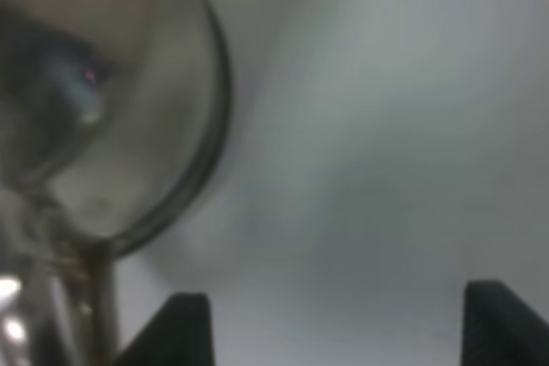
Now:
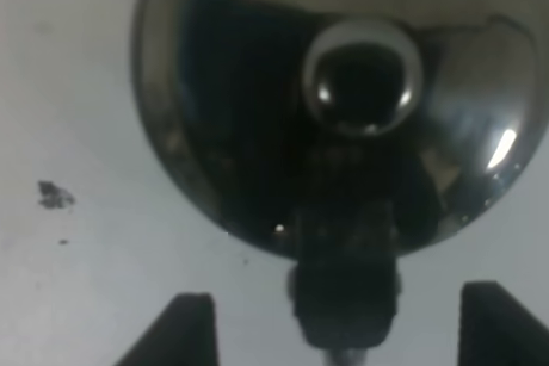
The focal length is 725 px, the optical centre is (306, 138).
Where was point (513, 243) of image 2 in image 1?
out of view
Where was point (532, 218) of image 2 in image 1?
[307, 344]
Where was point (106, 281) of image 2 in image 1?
out of view
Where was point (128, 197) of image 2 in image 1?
out of view
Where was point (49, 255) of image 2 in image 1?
out of view
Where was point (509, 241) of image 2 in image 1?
out of view
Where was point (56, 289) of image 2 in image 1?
out of view
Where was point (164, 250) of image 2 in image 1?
out of view
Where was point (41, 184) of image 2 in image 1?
out of view
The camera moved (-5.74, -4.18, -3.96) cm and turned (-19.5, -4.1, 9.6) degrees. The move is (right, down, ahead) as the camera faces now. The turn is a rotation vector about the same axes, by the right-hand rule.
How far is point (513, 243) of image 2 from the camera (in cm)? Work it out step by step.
Same point in image 1: out of view, so can't triangulate
Depth by eye ≈ 24.6 cm
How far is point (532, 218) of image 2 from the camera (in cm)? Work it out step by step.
Same point in image 1: (307, 344)
Lens distortion: small
With the camera's turn undone = (307, 344) rotated by (19.5, 4.1, -9.6) degrees = (371, 86)
Parallax in x = 371 - 532 = -161 px
Pixels from centre = 371 - 306 = 65 px
Depth = (focal length * move right - pixels from centre * move ahead) / parallax = (725 * (-5.74) - 65 * (-3.96)) / (-161) = (-4161.5 - (-257.4)) / (-161) = -3904.1 / (-161) = 24.2 cm
